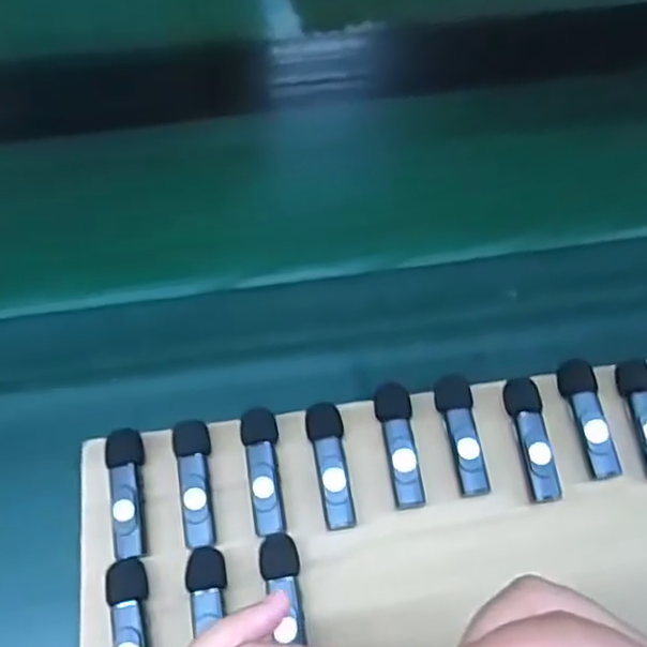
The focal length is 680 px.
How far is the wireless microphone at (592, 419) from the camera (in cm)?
36.0
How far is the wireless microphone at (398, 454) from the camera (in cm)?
35.4
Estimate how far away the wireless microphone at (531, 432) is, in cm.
35.5
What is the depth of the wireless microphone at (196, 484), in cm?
34.7
